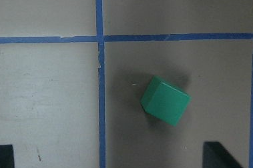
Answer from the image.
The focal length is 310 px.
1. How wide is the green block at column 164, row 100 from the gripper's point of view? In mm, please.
63 millimetres
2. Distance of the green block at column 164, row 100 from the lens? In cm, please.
Roughly 43.4 centimetres from the viewpoint.
